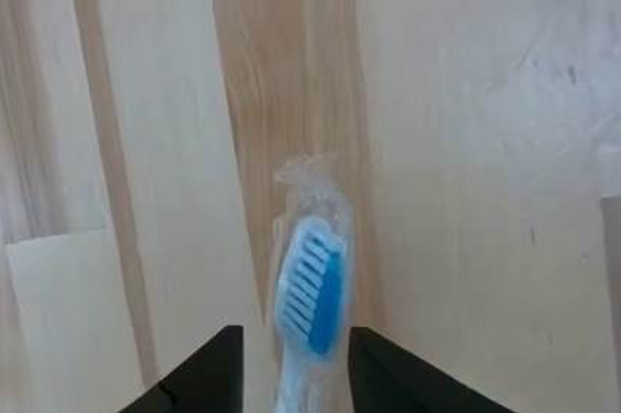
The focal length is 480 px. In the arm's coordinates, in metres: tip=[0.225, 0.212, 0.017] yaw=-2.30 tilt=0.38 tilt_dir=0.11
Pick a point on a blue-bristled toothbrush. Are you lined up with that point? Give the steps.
Blue-bristled toothbrush: at (311, 296)
Spot straight below the gripper: (312, 325)
Offset right in the image ≈ 0.000 m
Offset up in the image ≈ 0.008 m
Image right, in the arm's axes = (cos(yaw), sin(yaw)) = (cos(-2.30), sin(-2.30)) = (-0.666, -0.746)
Image up, in the arm's axes = (-sin(yaw), cos(yaw)) = (0.746, -0.666)
Move = offset right × image right + offset up × image up = 0.000 × (-0.666, -0.746) + 0.008 × (0.746, -0.666) = (0.006, -0.005) m
New position = tip + move = (0.225, 0.212) + (0.006, -0.005) = (0.231, 0.207) m
Distance to move = √(0.006² + (-0.005)²) = 0.008 m
Lined up (within 0.02 m)? 0.008 < 0.02, so yes
